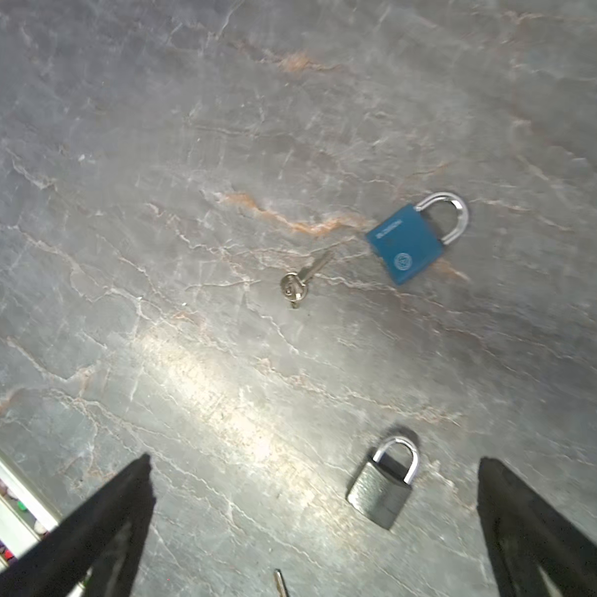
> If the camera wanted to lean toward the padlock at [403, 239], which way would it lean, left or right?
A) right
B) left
A)
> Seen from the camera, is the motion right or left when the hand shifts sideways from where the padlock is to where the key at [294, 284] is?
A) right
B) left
B)
